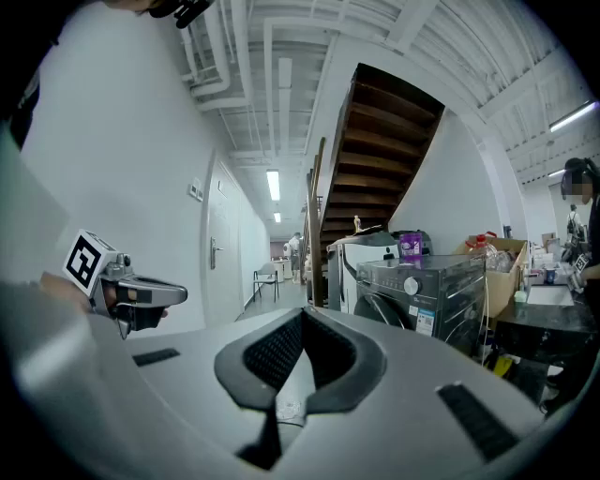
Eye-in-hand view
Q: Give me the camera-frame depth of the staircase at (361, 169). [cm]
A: 161.2 cm.
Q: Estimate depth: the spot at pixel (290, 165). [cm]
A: 249.5 cm.
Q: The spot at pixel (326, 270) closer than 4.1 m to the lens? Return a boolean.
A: True
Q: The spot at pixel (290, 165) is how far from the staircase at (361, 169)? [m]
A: 1.412 m.
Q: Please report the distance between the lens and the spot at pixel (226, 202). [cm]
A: 173.8 cm.
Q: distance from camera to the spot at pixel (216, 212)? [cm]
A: 146.1 cm.
